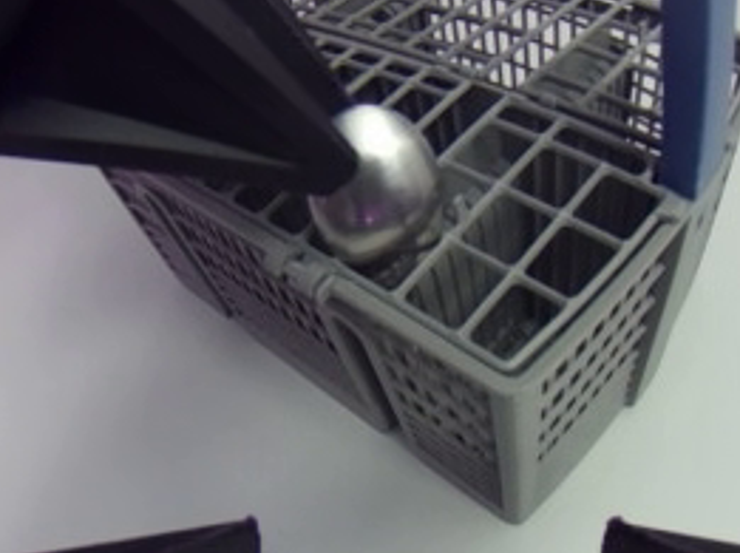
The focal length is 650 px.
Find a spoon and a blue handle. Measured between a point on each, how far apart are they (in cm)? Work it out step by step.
Spoon: at (372, 182), depth ≈ 12.7 cm
Blue handle: at (696, 49), depth ≈ 10.8 cm
Offset across the image ≈ 6.8 cm
Depth offset = 12.7 − 10.8 = 1.9 cm
Straight-line distance = √(offset across the image² + depth offset²) = √(6.8² + 1.9²) = 7.1 cm
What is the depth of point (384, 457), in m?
0.248
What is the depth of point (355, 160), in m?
0.122
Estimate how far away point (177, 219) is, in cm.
20.4
